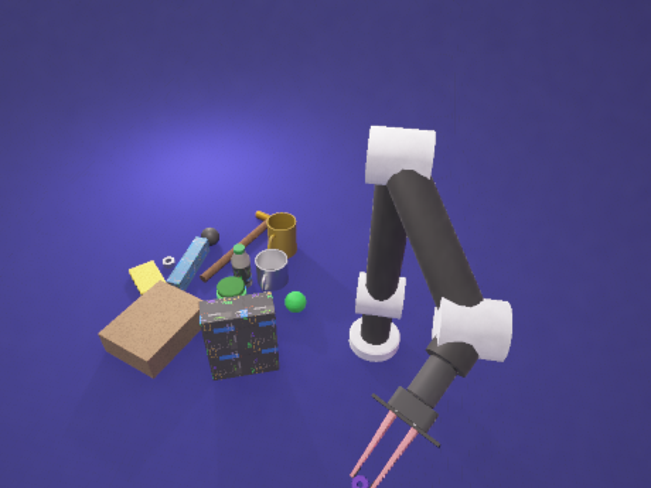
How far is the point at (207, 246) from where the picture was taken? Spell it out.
One hundred forty-eight centimetres.
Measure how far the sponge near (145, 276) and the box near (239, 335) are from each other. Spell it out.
Forty-six centimetres.
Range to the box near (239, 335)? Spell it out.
One hundred seven centimetres.
